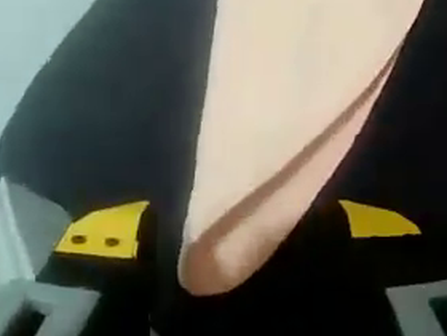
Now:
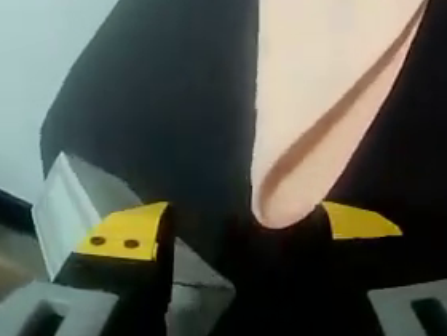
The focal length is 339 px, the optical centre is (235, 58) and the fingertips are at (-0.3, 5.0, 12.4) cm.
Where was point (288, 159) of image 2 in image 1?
[223, 224]
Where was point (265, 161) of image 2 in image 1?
[197, 224]
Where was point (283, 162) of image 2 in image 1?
[217, 227]
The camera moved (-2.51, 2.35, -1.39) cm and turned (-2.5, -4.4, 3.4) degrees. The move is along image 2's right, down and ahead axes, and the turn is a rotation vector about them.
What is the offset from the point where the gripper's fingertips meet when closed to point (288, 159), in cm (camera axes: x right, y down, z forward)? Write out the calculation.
In image 1: (223, 224)
Lens distortion: too large to triangulate
Estimated depth ≈ 15.7 cm
Right of the camera ≈ 2.5 cm
Down from the camera ≈ 4.9 cm
Offset = (right, down, depth) − fingertips = (2.5, 4.9, 15.7) − (-0.3, 5.0, 12.4) = (2.8, -0.1, 3.3) cm
Would the fingertips close on that exact spot? no
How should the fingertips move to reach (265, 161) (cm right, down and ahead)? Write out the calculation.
In image 1: (197, 224)
Lens distortion: too large to triangulate
Estimated depth ≈ 16.0 cm
Right of the camera ≈ 1.5 cm
Down from the camera ≈ 5.0 cm
Offset = (right, down, depth) − fingertips = (1.5, 5.0, 16.0) − (-0.3, 5.0, 12.4) = (1.8, 0.0, 3.6) cm
Would the fingertips close on that exact spot? no
